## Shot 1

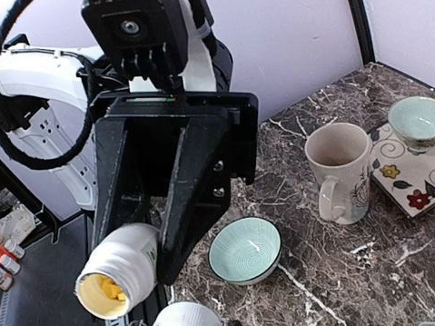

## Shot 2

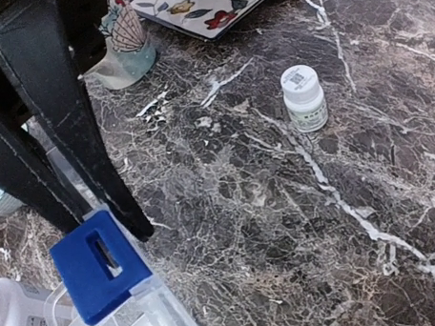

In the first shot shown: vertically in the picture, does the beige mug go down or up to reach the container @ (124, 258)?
down
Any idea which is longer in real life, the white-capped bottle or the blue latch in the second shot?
the white-capped bottle
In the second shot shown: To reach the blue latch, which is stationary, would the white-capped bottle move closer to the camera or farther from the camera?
closer
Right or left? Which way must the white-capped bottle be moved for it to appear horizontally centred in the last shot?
left
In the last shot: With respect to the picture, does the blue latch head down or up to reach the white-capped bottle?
up
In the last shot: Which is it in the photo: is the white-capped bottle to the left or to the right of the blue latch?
right
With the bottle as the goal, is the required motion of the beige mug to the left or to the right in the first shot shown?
left
